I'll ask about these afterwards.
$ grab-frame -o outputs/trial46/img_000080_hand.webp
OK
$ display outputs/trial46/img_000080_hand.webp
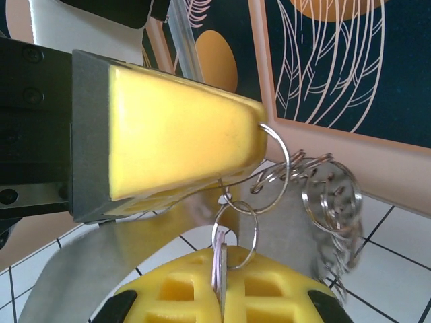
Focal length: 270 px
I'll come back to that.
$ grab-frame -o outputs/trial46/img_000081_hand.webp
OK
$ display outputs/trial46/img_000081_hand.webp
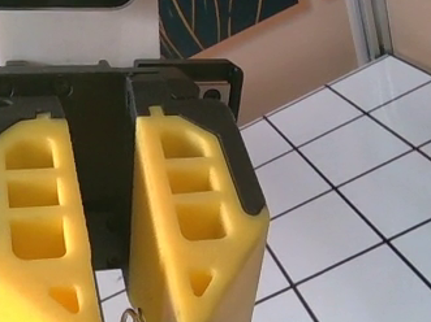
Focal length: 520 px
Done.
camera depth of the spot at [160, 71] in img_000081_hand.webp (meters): 0.154
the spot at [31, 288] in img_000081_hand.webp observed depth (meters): 0.089
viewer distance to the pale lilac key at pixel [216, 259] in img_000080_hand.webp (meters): 0.074
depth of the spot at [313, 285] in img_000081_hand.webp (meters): 0.512
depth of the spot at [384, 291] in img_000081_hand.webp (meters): 0.482
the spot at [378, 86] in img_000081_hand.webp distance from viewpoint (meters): 0.739
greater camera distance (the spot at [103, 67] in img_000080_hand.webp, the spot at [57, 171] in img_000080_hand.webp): spot at [57, 171] in img_000080_hand.webp
